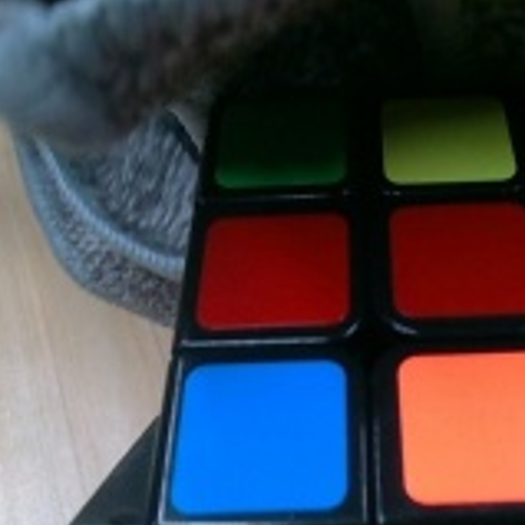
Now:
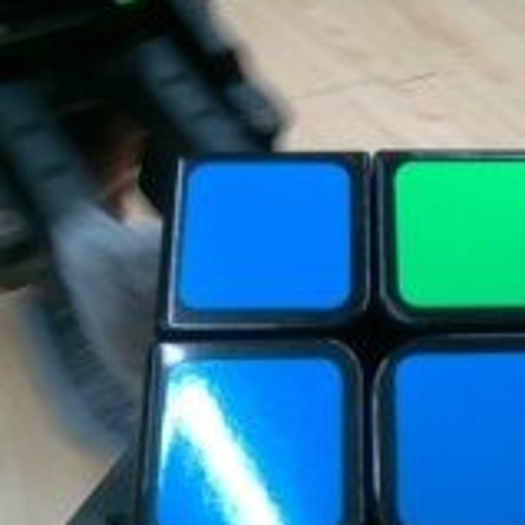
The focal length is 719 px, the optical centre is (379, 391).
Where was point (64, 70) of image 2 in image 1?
out of view
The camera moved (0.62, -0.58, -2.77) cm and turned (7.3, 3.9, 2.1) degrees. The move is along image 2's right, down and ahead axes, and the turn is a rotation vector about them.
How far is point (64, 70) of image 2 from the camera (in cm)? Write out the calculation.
Same point in image 1: out of view, so can't triangulate
Estimated depth: about 15.8 cm
